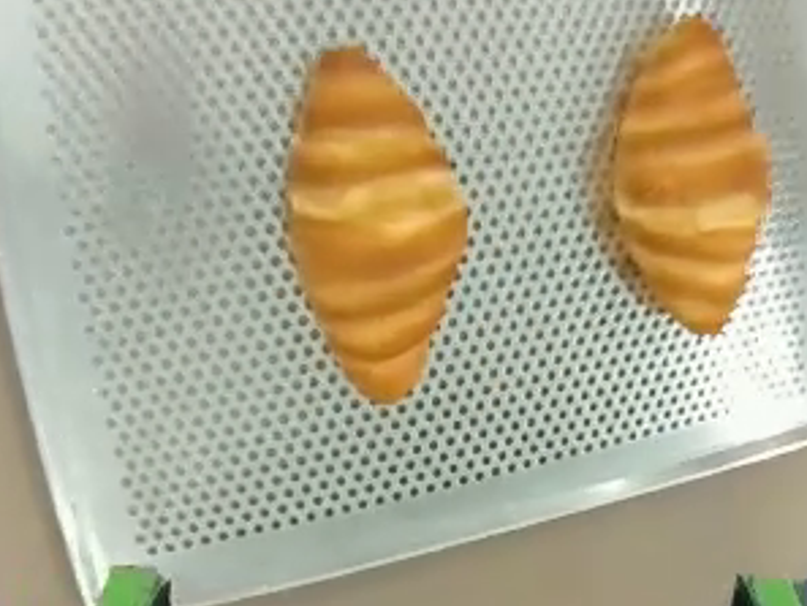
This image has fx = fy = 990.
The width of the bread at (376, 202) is 69 millimeters.
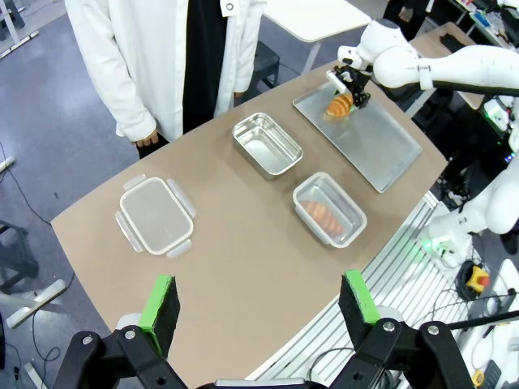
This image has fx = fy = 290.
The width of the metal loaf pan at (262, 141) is 184 millimeters.
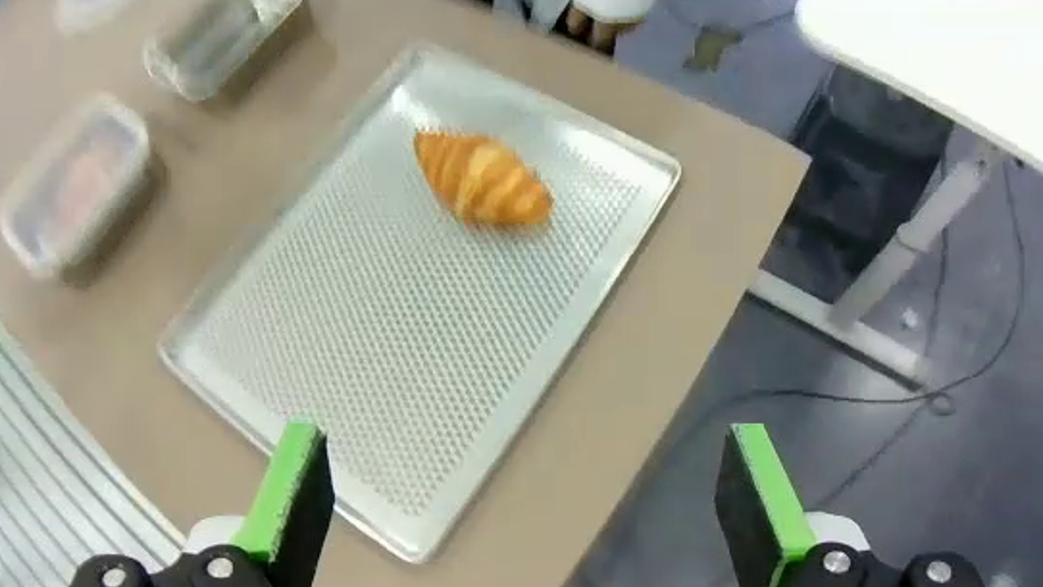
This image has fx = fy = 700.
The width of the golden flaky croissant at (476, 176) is 73 millimeters.
